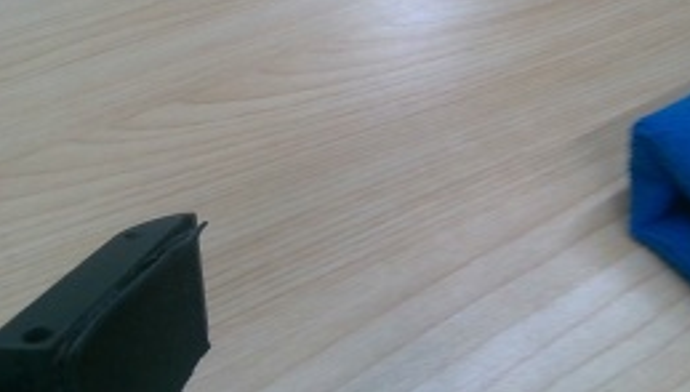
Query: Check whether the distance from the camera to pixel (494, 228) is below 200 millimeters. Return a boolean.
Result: True
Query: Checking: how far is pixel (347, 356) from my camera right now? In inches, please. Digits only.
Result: 5.8
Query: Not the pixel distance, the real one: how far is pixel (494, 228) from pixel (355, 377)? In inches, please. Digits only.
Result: 2.4
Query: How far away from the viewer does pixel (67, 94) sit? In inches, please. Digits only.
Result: 8.1
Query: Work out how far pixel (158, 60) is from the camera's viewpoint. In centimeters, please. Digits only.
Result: 21.5
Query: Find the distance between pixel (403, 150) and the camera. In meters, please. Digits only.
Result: 0.186
